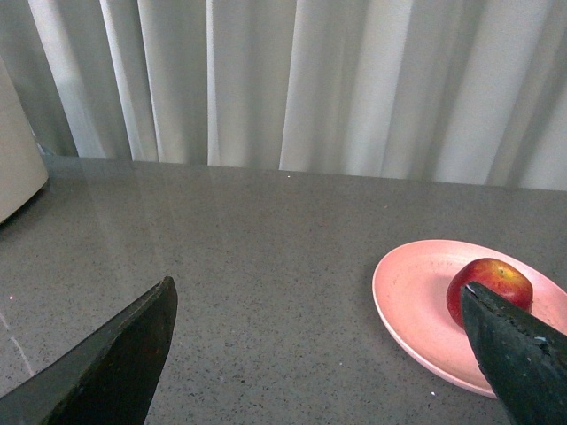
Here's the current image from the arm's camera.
To retreat from the apple located at (493,274), should a gripper at the image's centre head right or left in the picture?
Options: right | left
left
If the next step is backing off from the apple located at (493,274), which way, left or right in the camera image, should the gripper head?
Options: right | left
left
